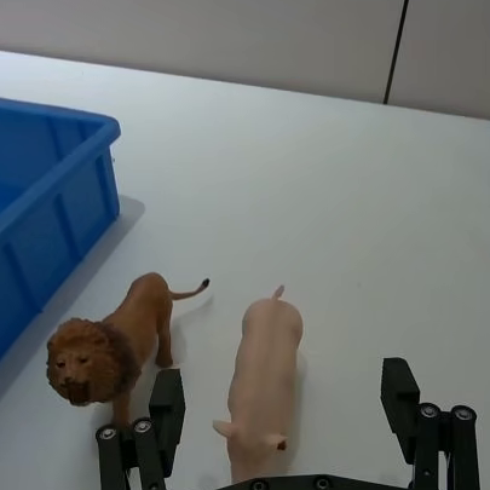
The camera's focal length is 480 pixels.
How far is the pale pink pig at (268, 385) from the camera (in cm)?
21.8
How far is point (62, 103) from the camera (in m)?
0.49
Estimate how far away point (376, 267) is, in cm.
32.7
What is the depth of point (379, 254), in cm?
33.6
